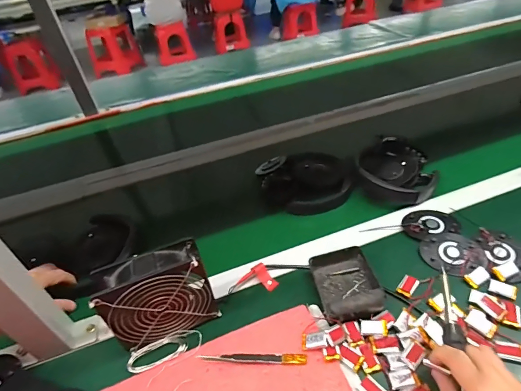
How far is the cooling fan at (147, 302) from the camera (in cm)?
41.8
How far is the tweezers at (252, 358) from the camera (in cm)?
40.2
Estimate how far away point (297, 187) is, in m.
0.630
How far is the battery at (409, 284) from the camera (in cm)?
46.7
